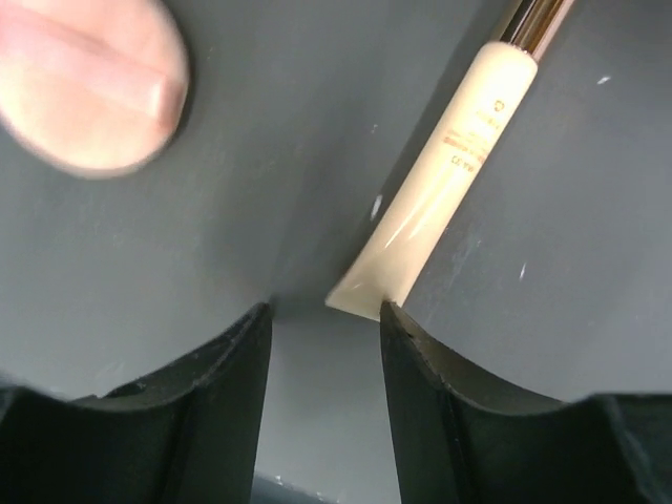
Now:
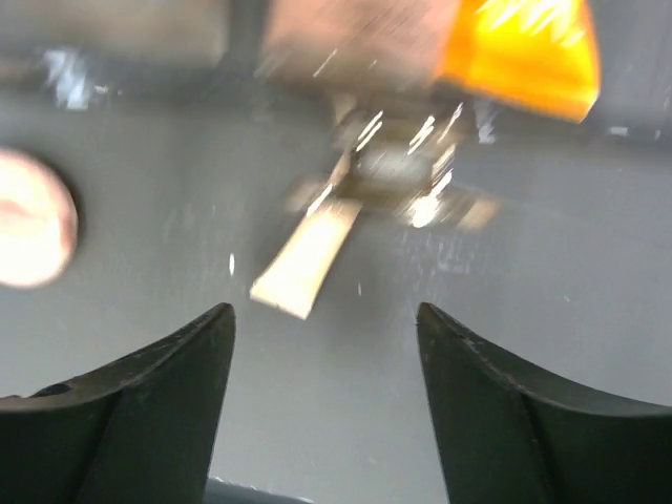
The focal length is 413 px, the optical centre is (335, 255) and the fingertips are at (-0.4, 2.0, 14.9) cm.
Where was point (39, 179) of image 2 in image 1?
[151, 21]
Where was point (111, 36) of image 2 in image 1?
out of view
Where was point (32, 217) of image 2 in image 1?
[128, 71]
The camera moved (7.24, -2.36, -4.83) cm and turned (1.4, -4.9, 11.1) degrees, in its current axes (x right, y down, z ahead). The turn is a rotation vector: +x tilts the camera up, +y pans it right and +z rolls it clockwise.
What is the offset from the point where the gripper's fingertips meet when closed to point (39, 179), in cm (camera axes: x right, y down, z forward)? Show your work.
Same point in image 1: (151, 21)
Lens distortion: small
Without the rotation = (151, 21) rotated by (-1.4, 4.9, -11.1) degrees = (156, 77)
Shift in x = 156 − 39 = 117 px
Pixels from centre = 156 − 335 = -179 px
Depth = (focal length × move right − pixels from centre × move ahead) / shift = (413 × 7.24 − (-179) × (-4.83)) / 117 = (2990.12 − 864.57) / 117 = 2125.55 / 117 = 18.2 cm
Right of the camera ≈ -13.3 cm
Down from the camera ≈ -3.4 cm
Offset = (right, down, depth) − fingertips = (-13.3, -3.4, 18.2) − (-0.4, 2.0, 14.9) = (-12.9, -5.4, 3.3) cm
Between the fingers? no
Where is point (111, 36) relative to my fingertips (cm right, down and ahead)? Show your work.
Same point in image 1: out of view, so can't triangulate
Depth by eye ≈ 17.6 cm
Right of the camera ≈ -9.7 cm
Down from the camera ≈ -9.5 cm
Offset = (right, down, depth) − fingertips = (-9.7, -9.5, 17.6) − (-0.4, 2.0, 14.9) = (-9.3, -11.5, 2.7) cm
Between the fingers? no
